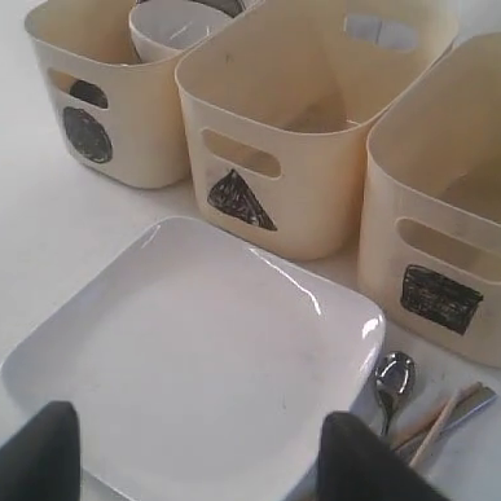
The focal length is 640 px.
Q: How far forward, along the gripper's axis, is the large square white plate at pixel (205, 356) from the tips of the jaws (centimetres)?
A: 34.3
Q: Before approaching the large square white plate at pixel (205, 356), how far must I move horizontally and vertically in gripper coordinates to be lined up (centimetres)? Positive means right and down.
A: [0.7, 15.3]
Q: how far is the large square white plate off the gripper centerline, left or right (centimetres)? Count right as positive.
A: 0.7
